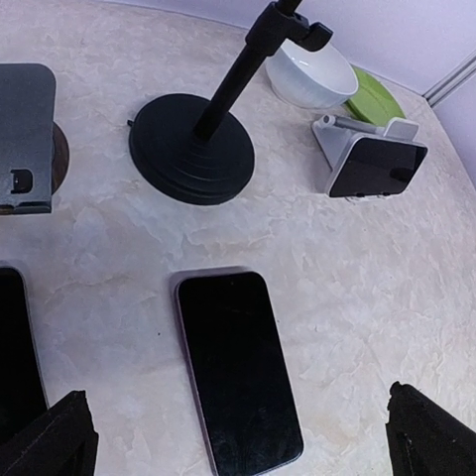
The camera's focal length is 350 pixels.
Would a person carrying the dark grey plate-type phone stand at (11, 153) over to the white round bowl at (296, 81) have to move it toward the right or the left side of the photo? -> right
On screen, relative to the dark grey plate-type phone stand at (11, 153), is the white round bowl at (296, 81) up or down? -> up
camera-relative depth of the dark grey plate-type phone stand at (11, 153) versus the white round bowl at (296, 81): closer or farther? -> closer
